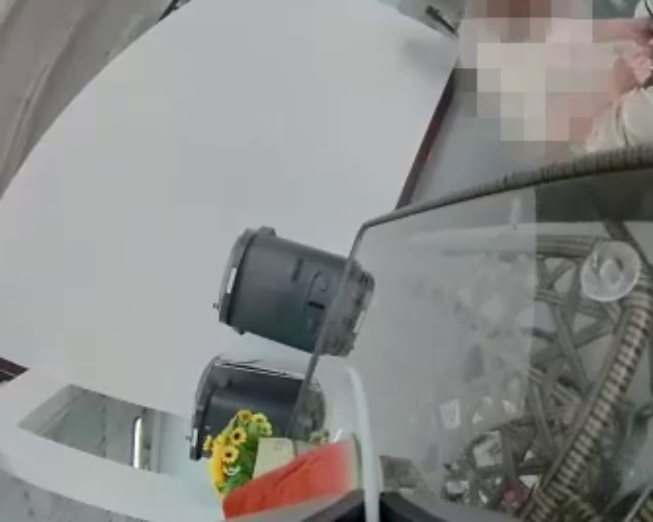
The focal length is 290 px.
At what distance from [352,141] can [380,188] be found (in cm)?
42.8

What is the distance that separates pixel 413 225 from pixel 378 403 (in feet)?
0.737

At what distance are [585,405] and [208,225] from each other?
2.332 meters

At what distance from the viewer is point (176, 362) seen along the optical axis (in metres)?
2.123

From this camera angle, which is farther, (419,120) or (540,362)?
(419,120)

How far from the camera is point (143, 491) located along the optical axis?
1.280 meters

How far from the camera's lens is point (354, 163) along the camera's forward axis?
238.1 cm

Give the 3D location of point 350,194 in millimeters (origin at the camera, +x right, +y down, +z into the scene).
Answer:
(183, -525, 2374)

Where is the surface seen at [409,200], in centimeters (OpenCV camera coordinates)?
(67.6, -52.4, 245.4)

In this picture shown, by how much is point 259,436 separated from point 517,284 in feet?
1.881

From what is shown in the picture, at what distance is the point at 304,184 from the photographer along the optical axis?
7.580 ft

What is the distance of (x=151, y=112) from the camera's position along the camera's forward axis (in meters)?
2.116

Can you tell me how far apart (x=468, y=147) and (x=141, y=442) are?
5.046m

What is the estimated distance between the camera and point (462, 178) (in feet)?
5.883

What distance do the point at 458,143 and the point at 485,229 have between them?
2195mm

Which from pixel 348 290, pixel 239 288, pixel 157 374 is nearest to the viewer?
pixel 348 290

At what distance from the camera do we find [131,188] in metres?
2.089

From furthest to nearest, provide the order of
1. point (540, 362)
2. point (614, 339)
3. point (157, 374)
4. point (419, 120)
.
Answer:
point (419, 120) > point (157, 374) > point (540, 362) > point (614, 339)

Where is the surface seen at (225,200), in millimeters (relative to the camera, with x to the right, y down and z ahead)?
(-730, -453, 2208)

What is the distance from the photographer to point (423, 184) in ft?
7.811

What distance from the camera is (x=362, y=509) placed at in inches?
3.11

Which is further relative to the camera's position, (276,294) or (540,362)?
(276,294)

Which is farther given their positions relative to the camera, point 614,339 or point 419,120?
point 419,120
